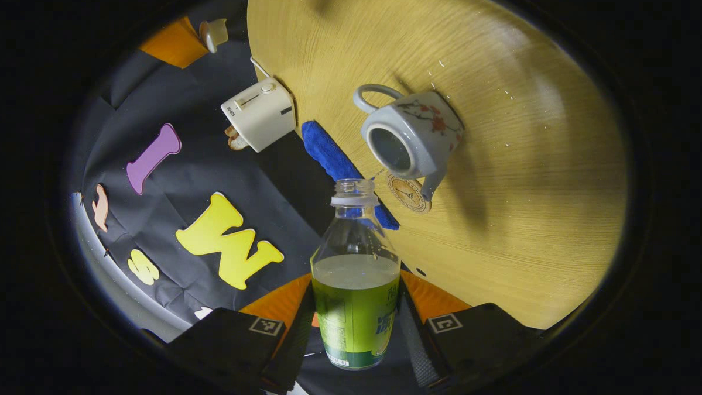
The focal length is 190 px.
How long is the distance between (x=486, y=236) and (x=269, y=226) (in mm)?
570

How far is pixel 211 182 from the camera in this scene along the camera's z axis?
478mm

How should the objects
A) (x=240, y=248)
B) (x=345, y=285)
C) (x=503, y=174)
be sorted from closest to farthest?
(x=345, y=285) → (x=503, y=174) → (x=240, y=248)

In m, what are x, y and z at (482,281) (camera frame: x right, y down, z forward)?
(0.266, 0.194, 0.274)

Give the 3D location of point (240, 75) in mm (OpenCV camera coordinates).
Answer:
(-365, -455, 406)

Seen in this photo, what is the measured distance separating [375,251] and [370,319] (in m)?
0.050

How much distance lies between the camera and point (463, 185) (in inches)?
6.69

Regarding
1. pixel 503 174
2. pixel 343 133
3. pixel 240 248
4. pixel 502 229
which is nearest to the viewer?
pixel 503 174

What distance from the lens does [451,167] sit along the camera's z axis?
168 mm

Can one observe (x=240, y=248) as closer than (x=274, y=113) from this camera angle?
No

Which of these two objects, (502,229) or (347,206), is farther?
(502,229)

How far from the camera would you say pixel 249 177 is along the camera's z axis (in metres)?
0.519

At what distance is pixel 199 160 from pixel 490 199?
27.93 inches

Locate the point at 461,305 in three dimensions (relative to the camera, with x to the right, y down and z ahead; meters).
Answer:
(0.060, 0.066, 0.072)

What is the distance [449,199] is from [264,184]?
1.681 feet

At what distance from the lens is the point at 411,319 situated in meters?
0.071

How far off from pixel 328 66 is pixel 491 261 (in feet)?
1.294

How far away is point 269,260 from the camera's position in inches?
22.03

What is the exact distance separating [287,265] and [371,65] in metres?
0.651

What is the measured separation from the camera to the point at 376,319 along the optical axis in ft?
0.298

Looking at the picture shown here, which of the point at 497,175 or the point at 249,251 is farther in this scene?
the point at 249,251

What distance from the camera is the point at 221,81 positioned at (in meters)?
0.376

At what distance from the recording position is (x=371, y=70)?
0.148m
